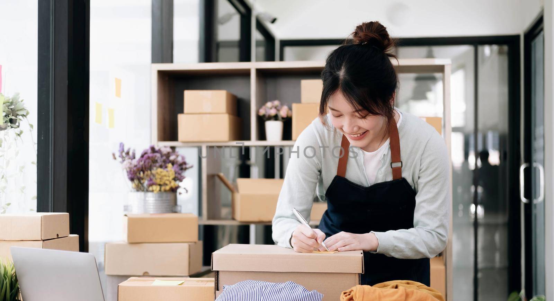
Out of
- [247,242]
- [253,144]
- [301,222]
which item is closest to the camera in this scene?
[301,222]

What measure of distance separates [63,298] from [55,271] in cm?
6

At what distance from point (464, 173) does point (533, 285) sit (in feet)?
3.17

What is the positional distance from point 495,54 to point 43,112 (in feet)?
11.4

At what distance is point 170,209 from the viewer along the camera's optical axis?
94.4 inches

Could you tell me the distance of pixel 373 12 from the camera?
4.36 metres

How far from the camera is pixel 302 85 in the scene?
2770 mm

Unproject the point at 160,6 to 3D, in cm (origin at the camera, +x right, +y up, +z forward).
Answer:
(-70, 87, 312)

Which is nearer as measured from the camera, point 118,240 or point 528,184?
point 118,240

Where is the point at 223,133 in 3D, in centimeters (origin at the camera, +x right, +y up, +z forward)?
(-29, 9, 275)

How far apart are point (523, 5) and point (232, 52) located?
2.29 metres

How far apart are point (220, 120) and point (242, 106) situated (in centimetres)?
38

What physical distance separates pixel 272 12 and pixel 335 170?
10.5 feet

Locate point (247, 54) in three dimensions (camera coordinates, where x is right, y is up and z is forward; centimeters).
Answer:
(-23, 77, 415)

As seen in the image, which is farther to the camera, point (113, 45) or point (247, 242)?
point (247, 242)

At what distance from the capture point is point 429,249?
140 cm

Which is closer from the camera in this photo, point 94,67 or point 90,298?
point 90,298

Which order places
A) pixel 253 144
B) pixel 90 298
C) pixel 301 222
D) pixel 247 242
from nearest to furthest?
pixel 90 298 < pixel 301 222 < pixel 253 144 < pixel 247 242

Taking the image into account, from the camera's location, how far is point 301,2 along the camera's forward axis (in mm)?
4430

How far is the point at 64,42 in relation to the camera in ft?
6.59

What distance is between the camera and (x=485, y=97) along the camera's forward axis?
13.5 ft

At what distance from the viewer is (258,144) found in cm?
279

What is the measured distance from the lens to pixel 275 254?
1.13 m
